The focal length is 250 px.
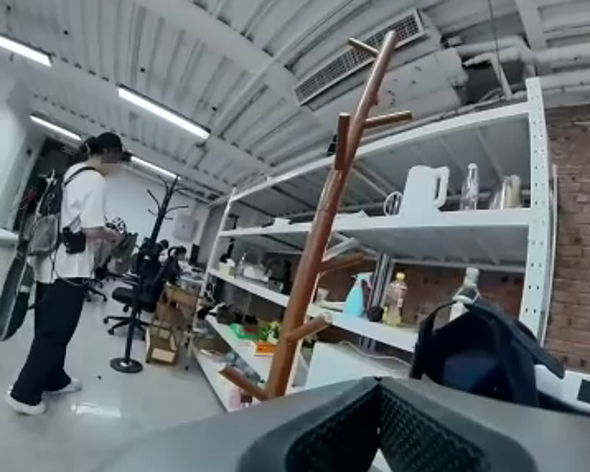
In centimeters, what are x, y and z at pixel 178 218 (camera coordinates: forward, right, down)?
(565.1, -258.2, -39.7)

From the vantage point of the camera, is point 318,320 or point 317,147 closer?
point 318,320

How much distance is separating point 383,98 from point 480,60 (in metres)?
0.763

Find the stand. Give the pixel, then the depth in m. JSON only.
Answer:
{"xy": [325, 238], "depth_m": 0.389}

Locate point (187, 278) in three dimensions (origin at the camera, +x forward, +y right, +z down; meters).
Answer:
(4.085, -1.761, 0.647)

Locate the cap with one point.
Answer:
(480, 357)

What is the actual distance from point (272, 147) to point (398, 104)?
2.358 m

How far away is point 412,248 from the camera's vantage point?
118.1cm

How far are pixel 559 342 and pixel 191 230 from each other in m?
6.178

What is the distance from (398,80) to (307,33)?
84.6 cm

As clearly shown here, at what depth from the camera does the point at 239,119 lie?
326.7cm

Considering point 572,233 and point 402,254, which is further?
point 402,254

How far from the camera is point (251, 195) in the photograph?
2.600m

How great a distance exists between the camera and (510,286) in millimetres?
908

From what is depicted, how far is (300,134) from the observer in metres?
3.169

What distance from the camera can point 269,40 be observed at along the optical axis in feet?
6.276

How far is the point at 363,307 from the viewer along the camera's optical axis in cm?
98.0

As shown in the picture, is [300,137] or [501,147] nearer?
[501,147]

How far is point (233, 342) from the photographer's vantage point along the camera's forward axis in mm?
1775
